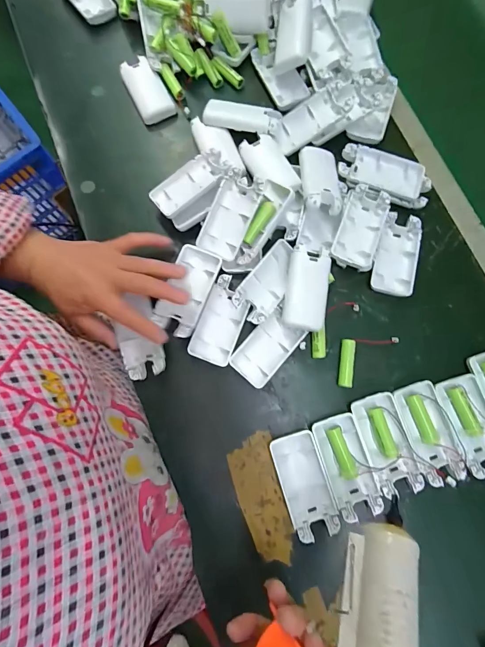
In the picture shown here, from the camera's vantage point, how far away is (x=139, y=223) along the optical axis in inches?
15.77

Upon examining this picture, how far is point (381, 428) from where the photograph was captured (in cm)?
34.3

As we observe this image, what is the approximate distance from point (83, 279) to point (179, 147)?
8.22 inches

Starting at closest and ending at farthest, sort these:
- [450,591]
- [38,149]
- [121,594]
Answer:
1. [121,594]
2. [450,591]
3. [38,149]

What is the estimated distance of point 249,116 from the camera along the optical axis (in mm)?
397

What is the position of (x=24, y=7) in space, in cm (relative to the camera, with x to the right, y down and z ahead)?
(-30.0, -43.7, 45.4)

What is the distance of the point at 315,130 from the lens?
38.9 cm

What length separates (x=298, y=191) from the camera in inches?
15.27

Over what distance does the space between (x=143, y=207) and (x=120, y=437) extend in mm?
261

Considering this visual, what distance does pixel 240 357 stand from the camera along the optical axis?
360 mm

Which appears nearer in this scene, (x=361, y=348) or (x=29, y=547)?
(x=29, y=547)

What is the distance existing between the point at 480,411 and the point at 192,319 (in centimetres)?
30.9

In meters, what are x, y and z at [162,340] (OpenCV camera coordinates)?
(-0.080, 0.016, 0.341)

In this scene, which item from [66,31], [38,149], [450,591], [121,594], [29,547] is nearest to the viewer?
[29,547]

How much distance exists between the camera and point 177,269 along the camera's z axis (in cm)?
34.6

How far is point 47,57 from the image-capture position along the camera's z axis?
0.433 metres

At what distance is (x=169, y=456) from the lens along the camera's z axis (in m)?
0.364

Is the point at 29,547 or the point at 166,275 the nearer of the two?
the point at 29,547

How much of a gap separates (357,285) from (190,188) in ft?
0.732

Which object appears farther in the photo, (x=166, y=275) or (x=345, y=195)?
(x=345, y=195)

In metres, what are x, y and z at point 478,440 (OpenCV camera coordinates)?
(0.243, 0.120, 0.347)

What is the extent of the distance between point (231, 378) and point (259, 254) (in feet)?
0.447

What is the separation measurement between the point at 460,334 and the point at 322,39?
1.286 ft
